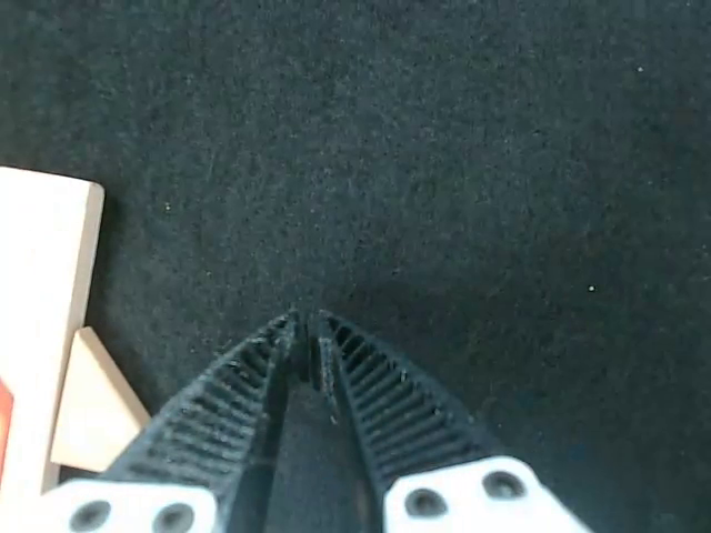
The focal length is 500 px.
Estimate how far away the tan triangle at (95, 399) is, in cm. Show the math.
Actual span ≈ 2.1 cm
Edge pixels: (61, 393), (145, 409)
Span in pixels = √((145 − 61)² + (409 − 393)²) = 86 px
Depth = focal length × actual span / span in pixels = 500 × 2.1 / 86 = 12.2 cm
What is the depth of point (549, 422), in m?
0.140
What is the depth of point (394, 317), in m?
0.139
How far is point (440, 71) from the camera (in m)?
0.141
